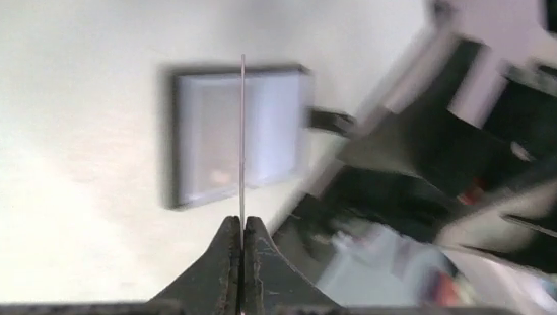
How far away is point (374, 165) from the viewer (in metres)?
0.30

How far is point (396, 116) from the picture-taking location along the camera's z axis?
287mm

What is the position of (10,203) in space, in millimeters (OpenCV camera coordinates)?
(-152, 26, 235)

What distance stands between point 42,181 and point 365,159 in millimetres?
201

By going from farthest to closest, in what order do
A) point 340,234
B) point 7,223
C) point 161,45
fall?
1. point 340,234
2. point 161,45
3. point 7,223

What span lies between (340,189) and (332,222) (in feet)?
0.13

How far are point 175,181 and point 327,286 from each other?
0.30 metres

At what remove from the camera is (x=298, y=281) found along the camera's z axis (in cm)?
9.0

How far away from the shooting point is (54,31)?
23.6 cm

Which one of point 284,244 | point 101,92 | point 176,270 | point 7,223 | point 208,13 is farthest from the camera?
point 284,244

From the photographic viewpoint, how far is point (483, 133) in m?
0.29

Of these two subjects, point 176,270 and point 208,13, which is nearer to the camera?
point 208,13

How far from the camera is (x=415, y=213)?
1.386 ft

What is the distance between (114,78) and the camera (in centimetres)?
26.9

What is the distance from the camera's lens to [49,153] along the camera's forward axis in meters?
0.25

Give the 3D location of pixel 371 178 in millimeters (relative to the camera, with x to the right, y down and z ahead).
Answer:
(99, 23, 473)

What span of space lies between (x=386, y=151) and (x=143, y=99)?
16.5 cm

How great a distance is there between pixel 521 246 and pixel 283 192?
23.2 centimetres

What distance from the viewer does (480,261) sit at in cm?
43.8

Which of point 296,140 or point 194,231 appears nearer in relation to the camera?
point 194,231

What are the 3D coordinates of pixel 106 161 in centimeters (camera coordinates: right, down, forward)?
(-11.2, 0.3, 27.6)

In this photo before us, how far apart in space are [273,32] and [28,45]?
19.9cm

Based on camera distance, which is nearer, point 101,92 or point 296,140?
point 101,92
